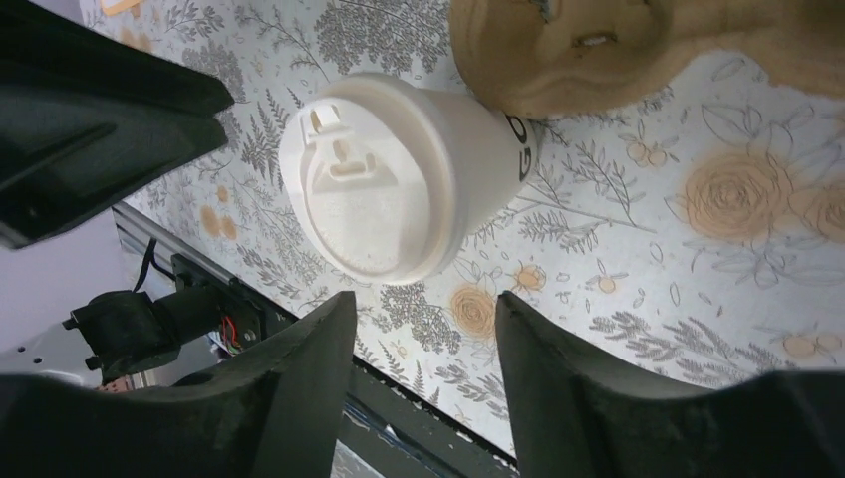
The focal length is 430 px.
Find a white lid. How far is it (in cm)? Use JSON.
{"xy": [368, 206], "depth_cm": 17.4}
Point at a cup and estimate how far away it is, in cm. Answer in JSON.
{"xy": [406, 161], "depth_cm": 15.4}
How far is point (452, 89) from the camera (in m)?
0.27
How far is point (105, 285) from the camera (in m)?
0.72
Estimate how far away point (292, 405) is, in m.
0.08
